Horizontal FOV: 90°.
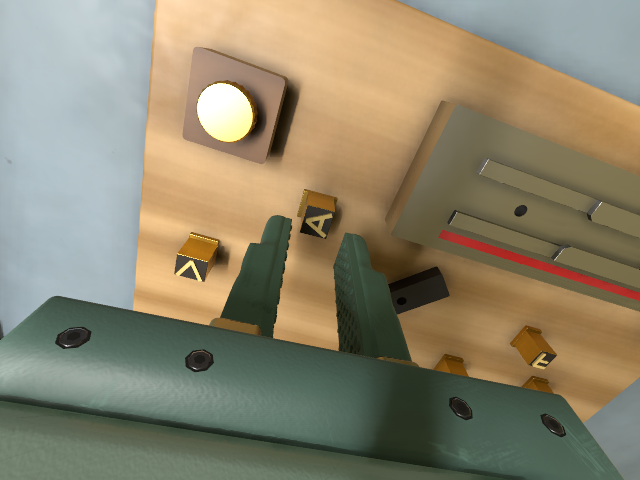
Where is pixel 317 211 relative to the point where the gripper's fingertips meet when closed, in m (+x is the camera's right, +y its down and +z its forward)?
(0.002, -0.016, 0.012)

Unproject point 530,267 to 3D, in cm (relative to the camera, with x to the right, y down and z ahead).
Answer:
(12.2, 1.6, 18.5)

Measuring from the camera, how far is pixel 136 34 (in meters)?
0.16

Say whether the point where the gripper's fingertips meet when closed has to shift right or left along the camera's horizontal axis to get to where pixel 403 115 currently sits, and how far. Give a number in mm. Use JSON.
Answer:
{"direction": "right", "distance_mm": 46}

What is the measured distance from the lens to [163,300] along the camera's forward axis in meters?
0.22

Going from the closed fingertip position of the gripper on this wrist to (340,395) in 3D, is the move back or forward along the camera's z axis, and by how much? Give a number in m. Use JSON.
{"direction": "back", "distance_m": 0.095}

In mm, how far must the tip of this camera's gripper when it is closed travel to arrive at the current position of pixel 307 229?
19

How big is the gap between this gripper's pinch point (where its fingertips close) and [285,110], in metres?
0.07

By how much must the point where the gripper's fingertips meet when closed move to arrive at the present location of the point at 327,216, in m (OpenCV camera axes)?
(0.007, -0.014, 0.012)

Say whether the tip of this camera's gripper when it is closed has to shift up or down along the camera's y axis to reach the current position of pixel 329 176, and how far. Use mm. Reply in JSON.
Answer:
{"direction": "up", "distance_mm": 37}

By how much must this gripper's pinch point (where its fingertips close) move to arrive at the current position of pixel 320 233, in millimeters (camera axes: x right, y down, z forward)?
(3, -5, 17)

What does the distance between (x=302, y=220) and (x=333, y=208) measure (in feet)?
0.06

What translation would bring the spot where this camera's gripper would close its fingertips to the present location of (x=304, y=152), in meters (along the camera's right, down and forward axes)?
(-0.005, -0.049, 0.020)

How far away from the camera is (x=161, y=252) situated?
0.664 feet

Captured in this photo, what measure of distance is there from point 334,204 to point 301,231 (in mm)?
28

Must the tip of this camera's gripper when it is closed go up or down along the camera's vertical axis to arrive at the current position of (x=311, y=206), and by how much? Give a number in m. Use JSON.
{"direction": "up", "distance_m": 0.019}

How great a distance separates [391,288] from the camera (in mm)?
210

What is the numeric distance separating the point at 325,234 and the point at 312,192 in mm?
27

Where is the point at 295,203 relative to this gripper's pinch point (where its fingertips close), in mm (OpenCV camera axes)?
(-11, -23, 34)

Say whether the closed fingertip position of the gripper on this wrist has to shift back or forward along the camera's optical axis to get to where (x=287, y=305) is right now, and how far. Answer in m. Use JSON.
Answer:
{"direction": "forward", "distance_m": 0.071}
